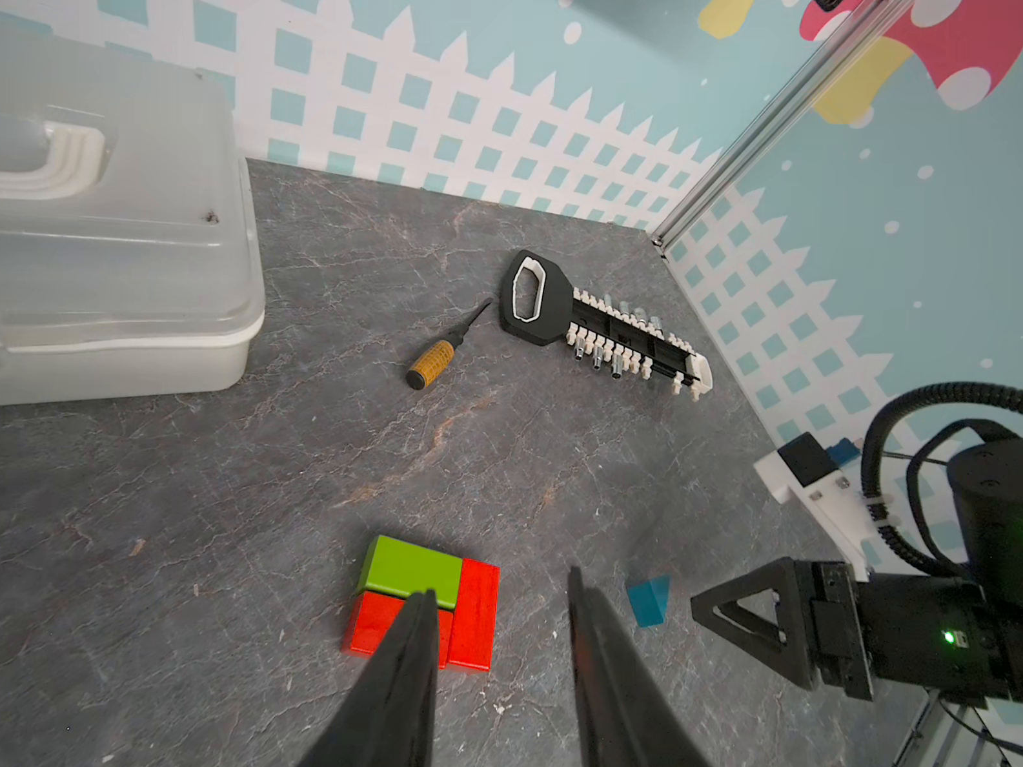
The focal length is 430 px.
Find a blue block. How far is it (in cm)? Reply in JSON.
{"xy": [648, 595], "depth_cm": 37.0}
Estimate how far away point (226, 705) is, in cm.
22.8
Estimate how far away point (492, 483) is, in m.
0.371
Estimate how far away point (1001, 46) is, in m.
0.494
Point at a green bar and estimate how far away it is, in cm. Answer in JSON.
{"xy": [403, 569], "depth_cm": 27.5}
